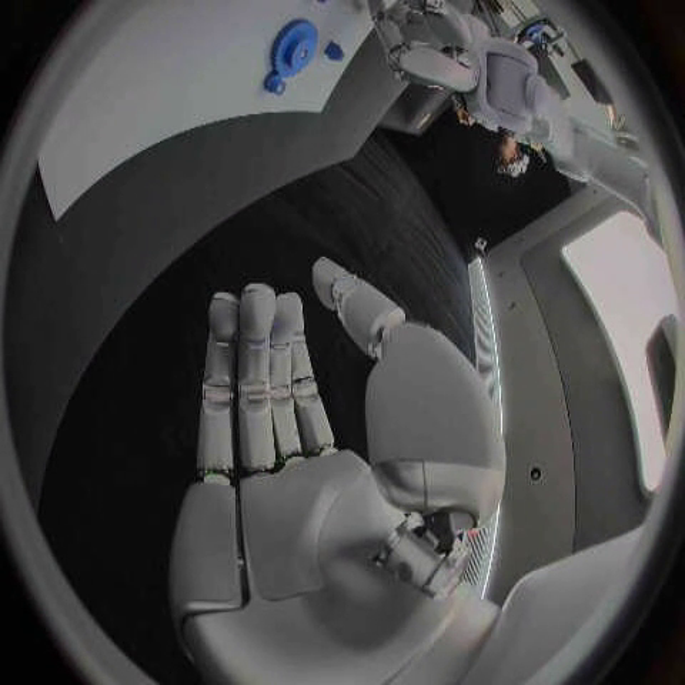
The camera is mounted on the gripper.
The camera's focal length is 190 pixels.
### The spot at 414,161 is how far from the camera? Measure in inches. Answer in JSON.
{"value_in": 81}

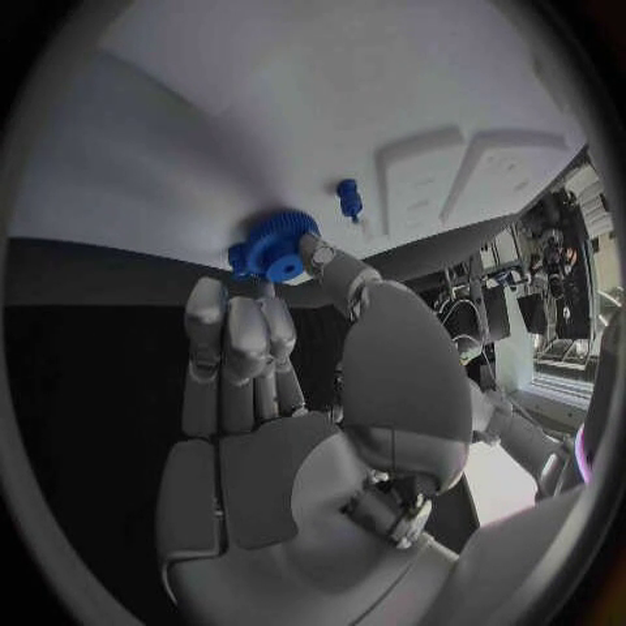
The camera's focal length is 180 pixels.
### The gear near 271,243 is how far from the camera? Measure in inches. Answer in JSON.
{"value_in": 5}

